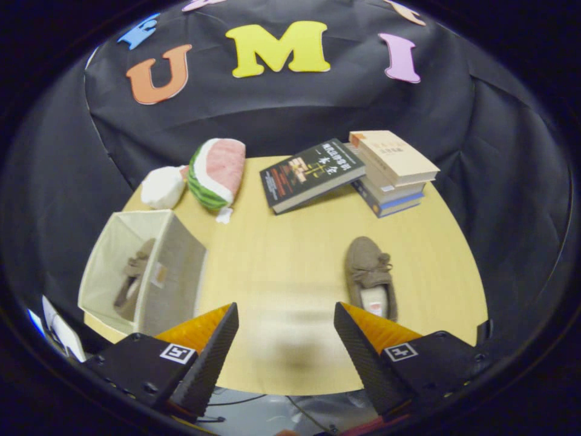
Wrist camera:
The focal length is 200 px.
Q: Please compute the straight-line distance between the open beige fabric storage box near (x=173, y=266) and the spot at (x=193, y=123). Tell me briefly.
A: 69.9cm
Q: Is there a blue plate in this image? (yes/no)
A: no
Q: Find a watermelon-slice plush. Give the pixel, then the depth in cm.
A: (x=216, y=172), 47.2cm
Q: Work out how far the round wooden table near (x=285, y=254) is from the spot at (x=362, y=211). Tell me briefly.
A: Around 24.1cm, point to point.
